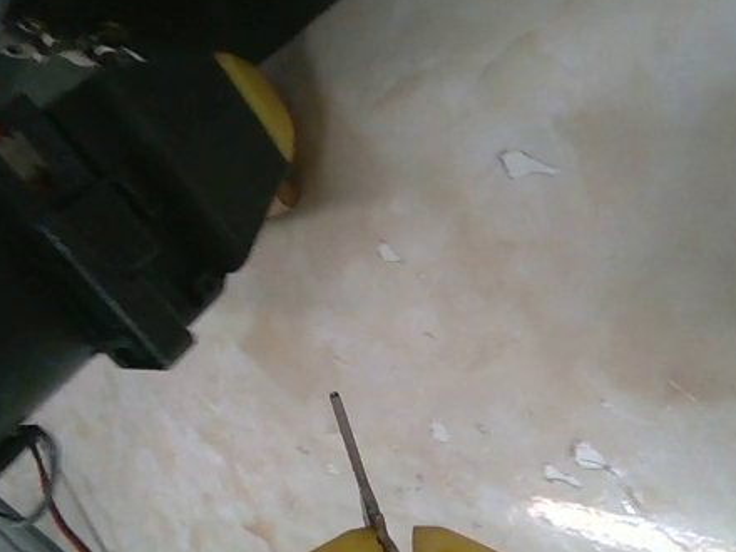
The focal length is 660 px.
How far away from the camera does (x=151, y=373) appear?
33.1 cm

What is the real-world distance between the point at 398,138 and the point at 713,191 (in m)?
0.090

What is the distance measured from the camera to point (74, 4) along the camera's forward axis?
185mm

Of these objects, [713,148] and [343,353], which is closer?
[713,148]

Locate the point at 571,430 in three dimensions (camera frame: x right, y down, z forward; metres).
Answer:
(0.049, 0.037, 0.156)

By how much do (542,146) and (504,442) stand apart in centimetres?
7.6

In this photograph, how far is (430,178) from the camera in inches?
7.30

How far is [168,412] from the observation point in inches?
12.57

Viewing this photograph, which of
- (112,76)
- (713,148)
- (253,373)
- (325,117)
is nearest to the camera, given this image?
(713,148)

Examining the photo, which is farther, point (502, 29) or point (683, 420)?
point (502, 29)

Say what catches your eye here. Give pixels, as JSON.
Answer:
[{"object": "key", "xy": [358, 472]}]

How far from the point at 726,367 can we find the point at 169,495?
276 mm

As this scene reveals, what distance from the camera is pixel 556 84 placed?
0.507ft

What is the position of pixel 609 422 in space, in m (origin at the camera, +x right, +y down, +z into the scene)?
(0.056, 0.034, 0.148)

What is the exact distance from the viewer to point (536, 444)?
163 mm

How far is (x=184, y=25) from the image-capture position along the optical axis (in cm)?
20.7

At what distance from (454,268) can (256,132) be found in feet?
0.226

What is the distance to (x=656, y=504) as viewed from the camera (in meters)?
0.140
